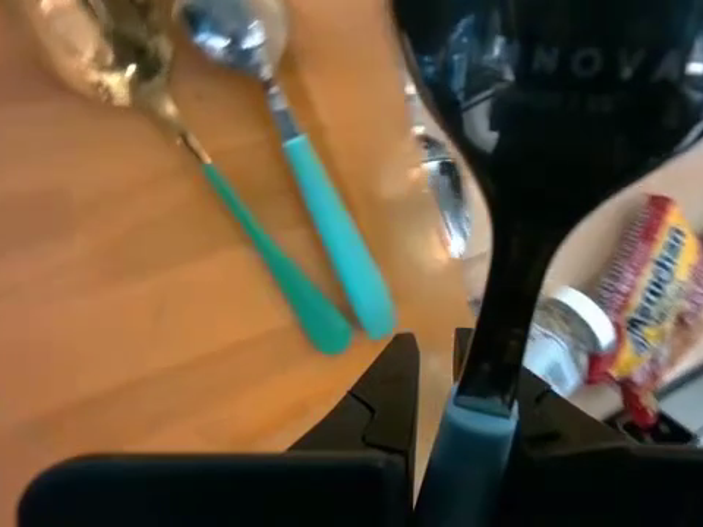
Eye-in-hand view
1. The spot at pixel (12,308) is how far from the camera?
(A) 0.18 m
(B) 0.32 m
(A) 0.18 m
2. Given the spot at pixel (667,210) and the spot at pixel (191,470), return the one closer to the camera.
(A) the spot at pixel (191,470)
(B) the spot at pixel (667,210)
(A) the spot at pixel (191,470)
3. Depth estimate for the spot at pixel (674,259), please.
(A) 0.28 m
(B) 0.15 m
(A) 0.28 m
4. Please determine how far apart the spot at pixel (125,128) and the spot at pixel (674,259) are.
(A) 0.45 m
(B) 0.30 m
(B) 0.30 m
